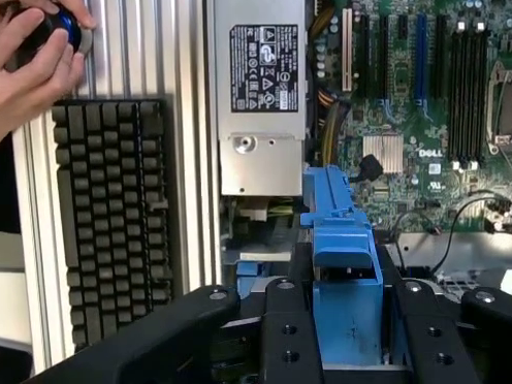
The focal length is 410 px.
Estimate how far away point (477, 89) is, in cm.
45.1
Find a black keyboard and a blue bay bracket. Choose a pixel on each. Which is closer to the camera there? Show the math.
Black keyboard: pixel (109, 140), depth: about 44.5 cm
Blue bay bracket: pixel (346, 302), depth: about 11.6 cm
Comparison: 11.6 < 44.5
Answer: blue bay bracket
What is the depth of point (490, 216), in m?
0.470
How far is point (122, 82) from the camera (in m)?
0.470
